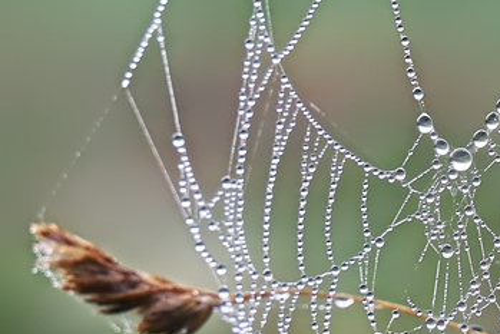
The distance from the camera to the dried seed pod located at [121, 285] is 14 cm.
